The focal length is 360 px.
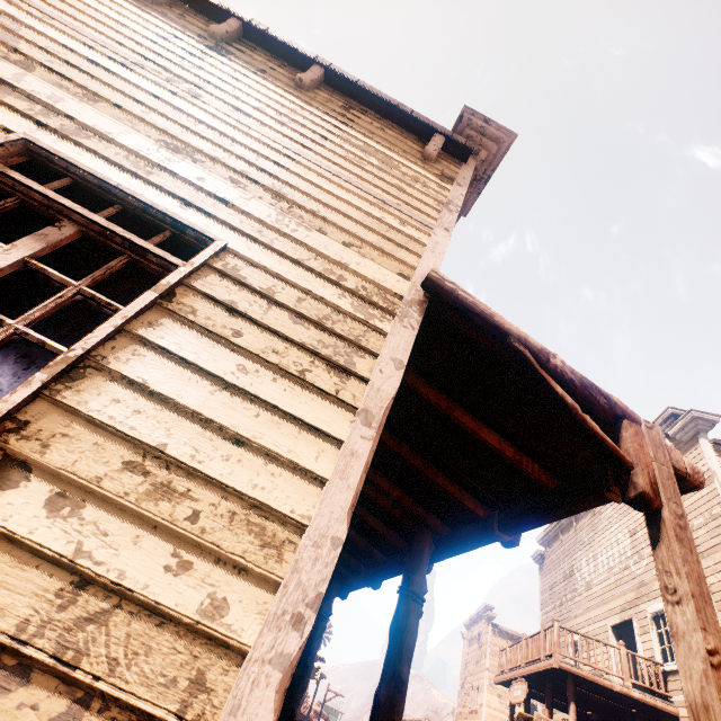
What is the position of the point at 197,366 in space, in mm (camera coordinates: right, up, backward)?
(-784, -30, -1735)

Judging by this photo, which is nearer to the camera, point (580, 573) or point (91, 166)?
point (91, 166)

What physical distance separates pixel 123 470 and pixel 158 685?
2.28 ft

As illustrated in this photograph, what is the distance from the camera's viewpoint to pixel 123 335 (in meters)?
1.71

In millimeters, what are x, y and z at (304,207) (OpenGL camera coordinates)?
(-447, 1222, -2887)

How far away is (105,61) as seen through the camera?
125 inches

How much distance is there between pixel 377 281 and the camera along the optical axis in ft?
8.66

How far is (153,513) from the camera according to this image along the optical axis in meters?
1.32

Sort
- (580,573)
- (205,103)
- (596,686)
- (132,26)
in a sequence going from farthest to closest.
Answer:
(580,573)
(596,686)
(132,26)
(205,103)

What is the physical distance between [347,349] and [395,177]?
261cm

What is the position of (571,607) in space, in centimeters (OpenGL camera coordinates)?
(981, -1149, -1675)

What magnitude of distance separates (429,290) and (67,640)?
2556 millimetres

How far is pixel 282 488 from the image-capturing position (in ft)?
5.05

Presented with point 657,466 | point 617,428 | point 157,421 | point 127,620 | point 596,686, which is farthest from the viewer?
point 596,686

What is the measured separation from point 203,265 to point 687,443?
16.0 metres

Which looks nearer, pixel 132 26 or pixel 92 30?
pixel 92 30

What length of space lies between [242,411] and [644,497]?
2292 mm

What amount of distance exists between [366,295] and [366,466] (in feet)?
4.02

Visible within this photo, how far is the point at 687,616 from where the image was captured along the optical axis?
5.65ft

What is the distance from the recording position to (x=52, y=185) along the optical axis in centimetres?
217

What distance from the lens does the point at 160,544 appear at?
1.28 metres

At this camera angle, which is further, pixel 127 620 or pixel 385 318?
pixel 385 318

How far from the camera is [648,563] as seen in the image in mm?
12531
